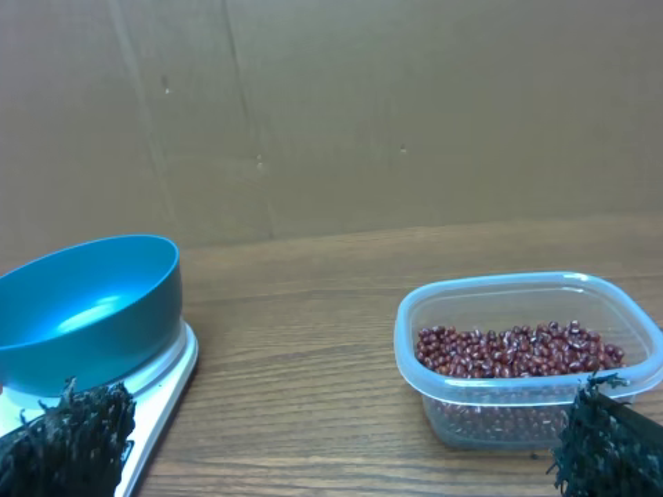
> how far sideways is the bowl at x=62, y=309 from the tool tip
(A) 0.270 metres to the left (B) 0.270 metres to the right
A
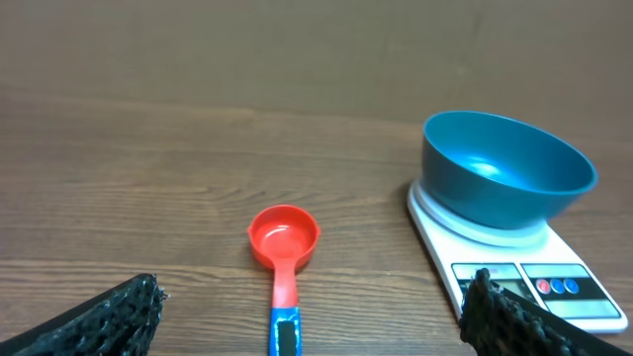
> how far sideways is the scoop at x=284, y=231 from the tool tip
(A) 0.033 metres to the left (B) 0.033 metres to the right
A
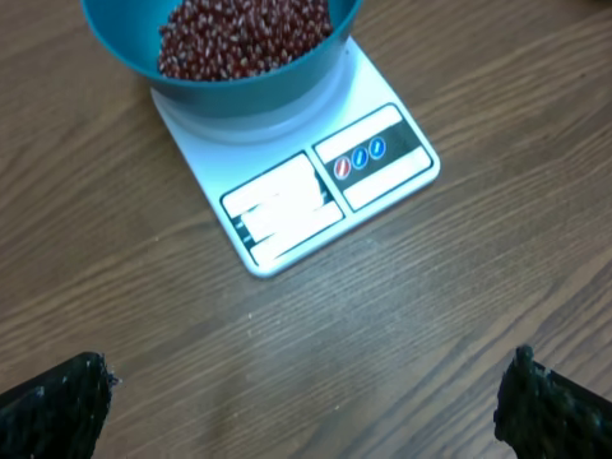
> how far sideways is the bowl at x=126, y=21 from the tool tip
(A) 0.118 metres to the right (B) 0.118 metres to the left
B
